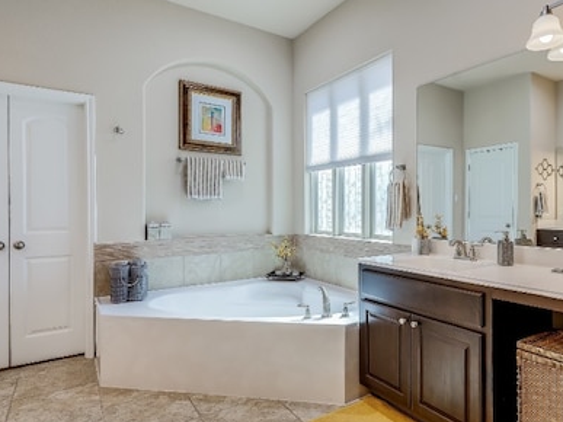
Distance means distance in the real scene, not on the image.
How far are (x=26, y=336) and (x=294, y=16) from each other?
3.49 meters

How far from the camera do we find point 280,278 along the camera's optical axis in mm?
3749

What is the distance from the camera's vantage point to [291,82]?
416 centimetres

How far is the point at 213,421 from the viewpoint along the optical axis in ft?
7.45

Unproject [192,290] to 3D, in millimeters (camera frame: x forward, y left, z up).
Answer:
(3541, 725, -692)

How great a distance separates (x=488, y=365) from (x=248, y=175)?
2.95 metres

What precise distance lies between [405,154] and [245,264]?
1967mm

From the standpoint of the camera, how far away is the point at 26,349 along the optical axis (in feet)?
11.1

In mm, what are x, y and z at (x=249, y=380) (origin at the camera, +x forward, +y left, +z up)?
(2527, 179, -1086)

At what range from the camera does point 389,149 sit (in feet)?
9.62

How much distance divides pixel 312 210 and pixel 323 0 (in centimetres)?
193

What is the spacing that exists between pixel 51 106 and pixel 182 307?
1.89 m

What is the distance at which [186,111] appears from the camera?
12.3 ft

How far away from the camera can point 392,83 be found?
9.32 feet

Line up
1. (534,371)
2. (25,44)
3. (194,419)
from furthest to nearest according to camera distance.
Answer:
(25,44), (194,419), (534,371)

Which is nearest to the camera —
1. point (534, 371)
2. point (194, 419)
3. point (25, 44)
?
point (534, 371)

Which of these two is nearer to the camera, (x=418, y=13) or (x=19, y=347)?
(x=418, y=13)

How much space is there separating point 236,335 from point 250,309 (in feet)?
2.88

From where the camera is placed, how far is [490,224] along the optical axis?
2.12 metres

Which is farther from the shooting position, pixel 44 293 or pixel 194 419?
pixel 44 293

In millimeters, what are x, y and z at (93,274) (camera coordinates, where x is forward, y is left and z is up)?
(3409, 1442, -510)

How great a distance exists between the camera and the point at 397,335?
204 cm
